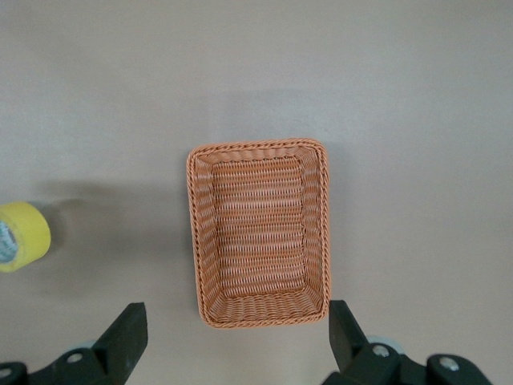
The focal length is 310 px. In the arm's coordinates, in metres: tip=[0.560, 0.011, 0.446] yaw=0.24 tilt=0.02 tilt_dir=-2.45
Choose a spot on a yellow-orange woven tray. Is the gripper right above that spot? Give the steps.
Yellow-orange woven tray: at (259, 192)
Spot straight below the gripper: (254, 196)
Gap right in the picture ≈ 0.010 m
Gap up in the picture ≈ 0.008 m
Picture right, in the arm's axes = (cos(yaw), sin(yaw)) = (cos(0.24), sin(0.24)) = (0.971, 0.238)
Picture up, in the arm's axes = (-sin(yaw), cos(yaw)) = (-0.238, 0.971)
Move = gap right × picture right + gap up × picture up = 0.010 × (0.971, 0.238) + 0.008 × (-0.238, 0.971) = (0.008, 0.010) m
Goal = tip + move = (0.560, 0.011) + (0.008, 0.010) = (0.568, 0.021) m
Distance to move = √(0.008² + 0.010²) = 0.013 m
Lined up (within 0.02 m)? 0.013 < 0.02, so yes
